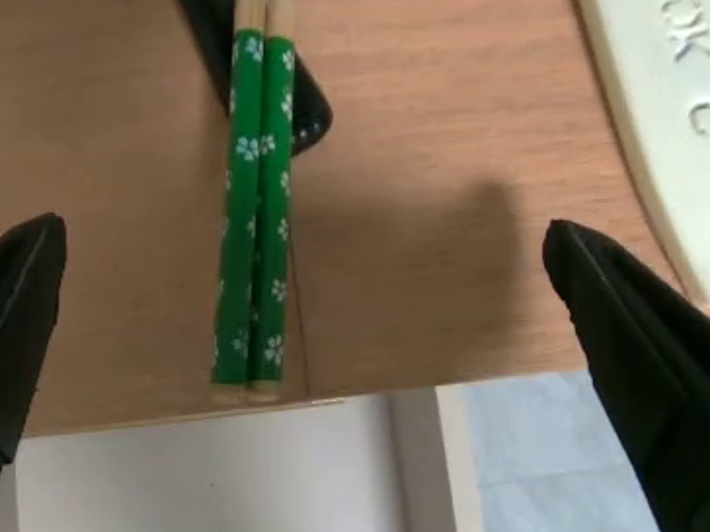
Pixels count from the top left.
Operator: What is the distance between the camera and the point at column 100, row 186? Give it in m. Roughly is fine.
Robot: 0.13 m
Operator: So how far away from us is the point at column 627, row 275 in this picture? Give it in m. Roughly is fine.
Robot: 0.11 m
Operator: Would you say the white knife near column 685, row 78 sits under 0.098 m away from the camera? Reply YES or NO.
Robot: NO
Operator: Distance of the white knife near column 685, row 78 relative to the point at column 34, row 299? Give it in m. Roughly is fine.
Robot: 0.15 m
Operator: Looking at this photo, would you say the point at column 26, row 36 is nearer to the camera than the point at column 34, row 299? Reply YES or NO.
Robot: NO
